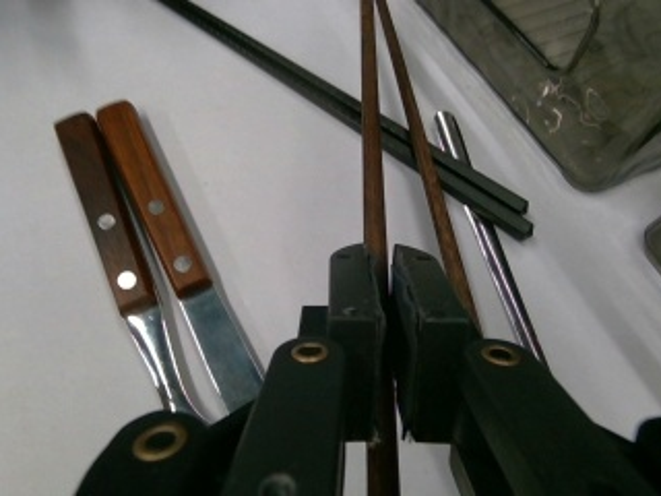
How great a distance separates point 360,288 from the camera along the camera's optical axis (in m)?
0.082

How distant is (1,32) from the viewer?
0.773 ft

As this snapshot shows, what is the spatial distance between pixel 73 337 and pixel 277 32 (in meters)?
0.170

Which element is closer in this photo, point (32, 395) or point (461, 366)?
point (461, 366)

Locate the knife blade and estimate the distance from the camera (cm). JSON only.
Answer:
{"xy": [219, 344], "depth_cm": 14.9}

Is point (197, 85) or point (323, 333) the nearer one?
point (323, 333)

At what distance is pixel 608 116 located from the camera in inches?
5.92

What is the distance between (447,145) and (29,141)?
182mm

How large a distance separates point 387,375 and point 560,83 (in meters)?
0.136

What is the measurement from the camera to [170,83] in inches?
8.37

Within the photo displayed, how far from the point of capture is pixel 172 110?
8.05 inches

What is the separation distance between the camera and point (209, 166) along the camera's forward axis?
188 mm

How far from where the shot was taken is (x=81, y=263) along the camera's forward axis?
169 mm

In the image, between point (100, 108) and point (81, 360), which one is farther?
point (100, 108)

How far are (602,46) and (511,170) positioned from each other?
0.176 feet

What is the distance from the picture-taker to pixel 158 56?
0.729ft

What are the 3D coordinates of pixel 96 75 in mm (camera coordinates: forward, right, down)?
(217, -114, -84)

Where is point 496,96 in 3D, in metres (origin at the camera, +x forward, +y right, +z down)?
(0.201, 0.075, -0.068)
